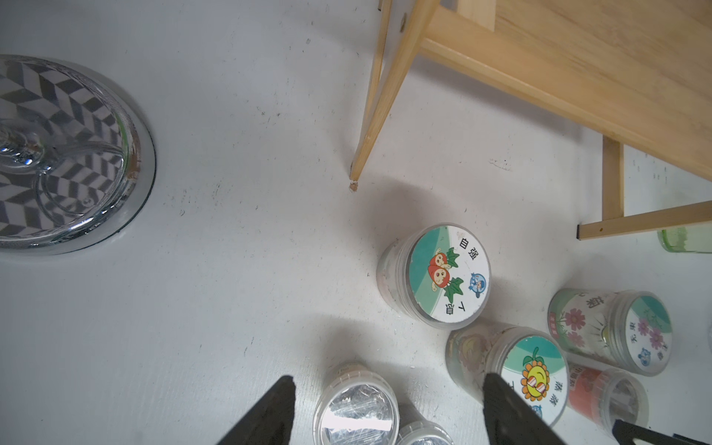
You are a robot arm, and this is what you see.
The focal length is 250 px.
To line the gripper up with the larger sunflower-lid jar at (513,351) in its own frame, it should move 117 mm to the right and 92 mm down.
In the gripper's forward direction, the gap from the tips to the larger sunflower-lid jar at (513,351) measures 91 mm.
